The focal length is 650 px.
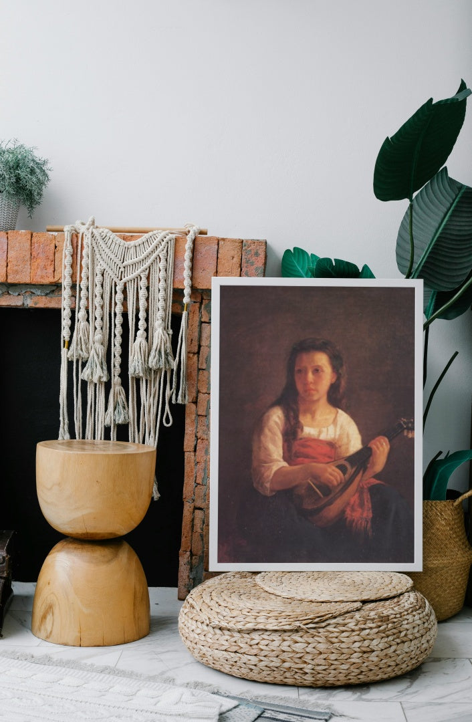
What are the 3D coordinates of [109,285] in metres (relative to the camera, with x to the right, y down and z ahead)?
(-0.40, -0.24, 2.08)

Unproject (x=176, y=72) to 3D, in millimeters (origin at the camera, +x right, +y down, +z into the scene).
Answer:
(-211, -1017, 2289)

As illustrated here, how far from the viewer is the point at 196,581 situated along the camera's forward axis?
6.95ft

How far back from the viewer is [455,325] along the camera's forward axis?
2330 millimetres

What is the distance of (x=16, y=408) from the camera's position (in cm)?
230

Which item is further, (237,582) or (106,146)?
(106,146)

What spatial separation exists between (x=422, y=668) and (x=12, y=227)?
1796 mm

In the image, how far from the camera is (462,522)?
2070mm

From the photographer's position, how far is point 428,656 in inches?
66.9

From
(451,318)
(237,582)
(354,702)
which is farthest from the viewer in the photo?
(451,318)

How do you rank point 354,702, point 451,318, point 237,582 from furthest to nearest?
point 451,318
point 237,582
point 354,702

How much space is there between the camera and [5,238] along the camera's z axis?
6.82 ft

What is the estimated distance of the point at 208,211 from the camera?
2.29 metres

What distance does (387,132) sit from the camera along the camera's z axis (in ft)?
7.50

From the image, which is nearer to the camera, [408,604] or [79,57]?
[408,604]

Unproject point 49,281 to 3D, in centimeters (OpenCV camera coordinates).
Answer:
(-60, -25, 209)

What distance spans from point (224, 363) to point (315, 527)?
1.79 feet

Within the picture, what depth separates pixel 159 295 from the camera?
80.9 inches

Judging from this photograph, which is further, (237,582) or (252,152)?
(252,152)

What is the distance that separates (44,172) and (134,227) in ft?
1.15

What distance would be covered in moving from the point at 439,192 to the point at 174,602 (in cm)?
156

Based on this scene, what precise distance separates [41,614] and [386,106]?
77.6 inches

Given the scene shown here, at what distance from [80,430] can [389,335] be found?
3.35 feet
